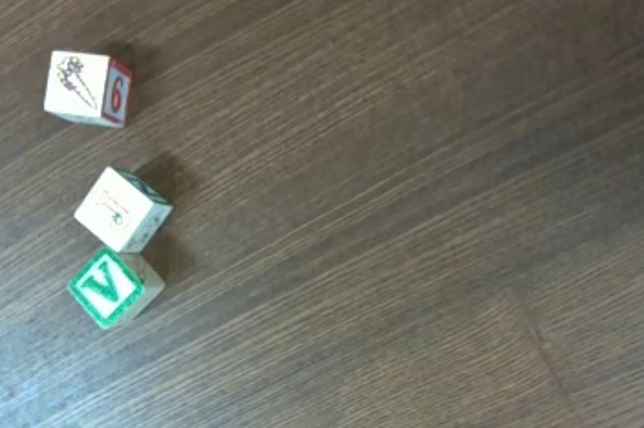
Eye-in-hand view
<question>Jaw opening for the white cube at column 86, row 86, in meters? No need to be exact. Answer in JSON.</question>
<answer>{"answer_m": 0.04}</answer>
<question>Could you tell me how far apart the white cube at column 86, row 86 and the green-lettered cube at column 116, row 284 really are, in meters? No need to be exact. Answer in JSON.</question>
<answer>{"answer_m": 0.09}</answer>
